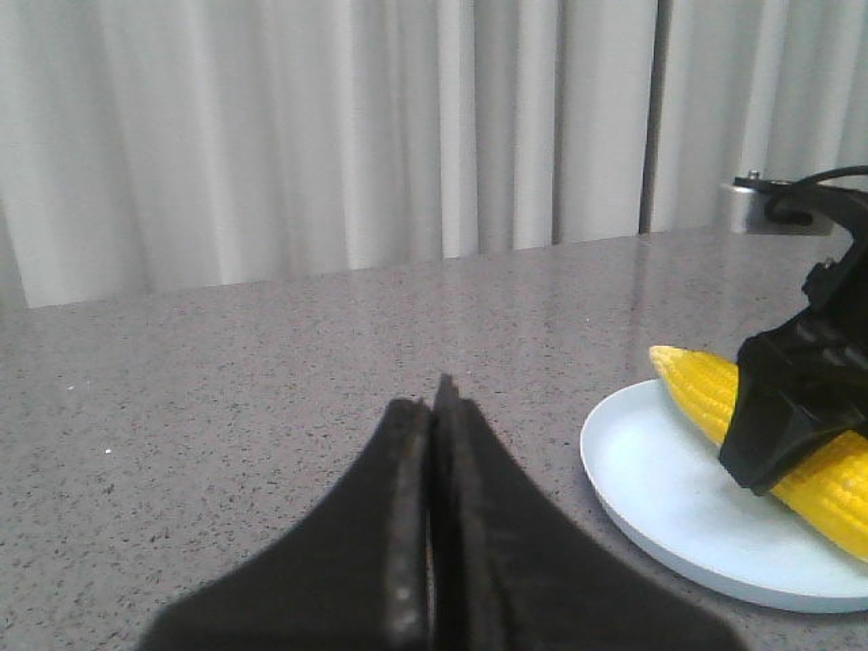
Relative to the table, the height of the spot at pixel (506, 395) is zero centimetres.
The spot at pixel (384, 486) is nineteen centimetres above the table.
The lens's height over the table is twenty-five centimetres.
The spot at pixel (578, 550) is nineteen centimetres above the table.
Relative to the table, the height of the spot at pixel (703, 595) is zero centimetres.
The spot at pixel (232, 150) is thirteen centimetres above the table.
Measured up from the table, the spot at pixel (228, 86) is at nineteen centimetres.
